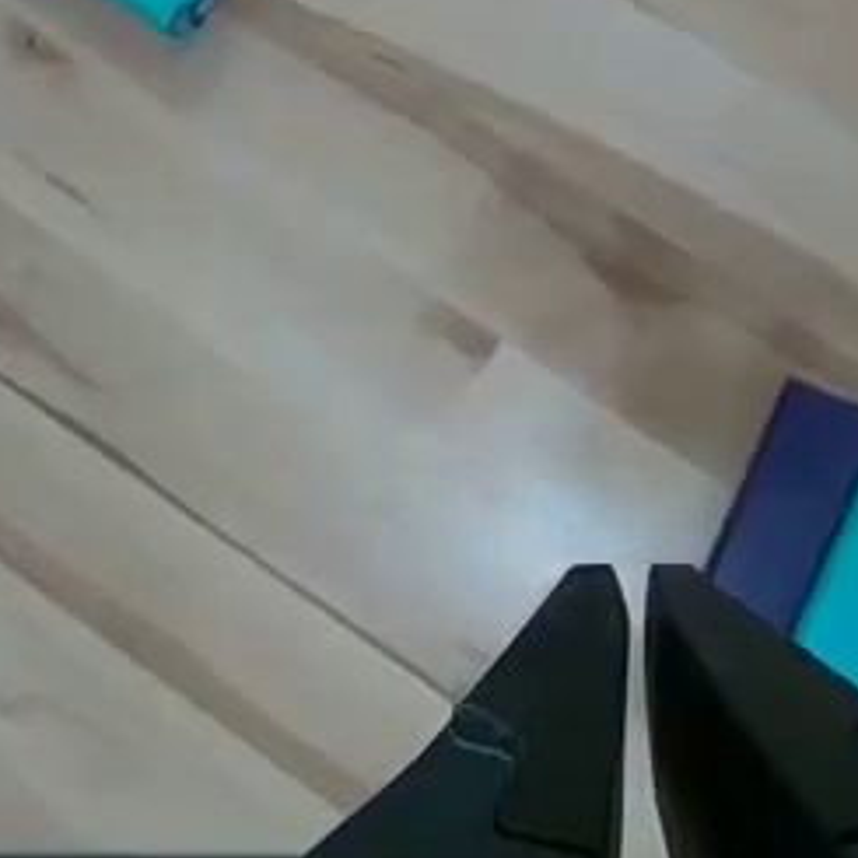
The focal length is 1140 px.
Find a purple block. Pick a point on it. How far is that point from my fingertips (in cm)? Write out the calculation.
Where the fingertips would meet: at (655, 626), depth ≈ 10.9 cm
Purple block: at (817, 443), depth ≈ 27.0 cm
Ahead = object depth − fingertip depth = 27.0 − 10.9 = 16.1 cm
Right of the fingertips ≈ 5.4 cm
Down from the fingertips ≈ -1.6 cm
Distance = √(ahead² + right² + down²) = √(16.1² + 5.4² + (-1.6)²) = 17.1 cm
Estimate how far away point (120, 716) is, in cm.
31.7
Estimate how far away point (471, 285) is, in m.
0.29
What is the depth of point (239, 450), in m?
0.31
